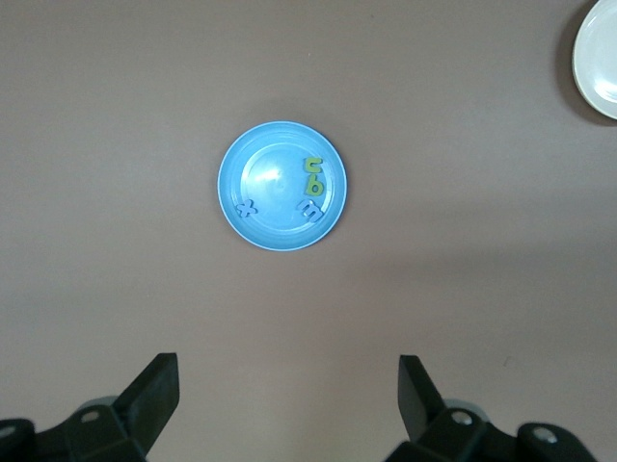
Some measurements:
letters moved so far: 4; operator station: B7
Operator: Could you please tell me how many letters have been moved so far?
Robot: 4 letters
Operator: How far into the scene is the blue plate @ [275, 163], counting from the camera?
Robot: 23.2 inches
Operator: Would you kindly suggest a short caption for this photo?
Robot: Toy letters on a blue plate below a gripper
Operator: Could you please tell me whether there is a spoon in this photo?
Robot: No, there isn't.
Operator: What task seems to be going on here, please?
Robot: A robot gripper seems to be picking up or placing small letters on a plate.
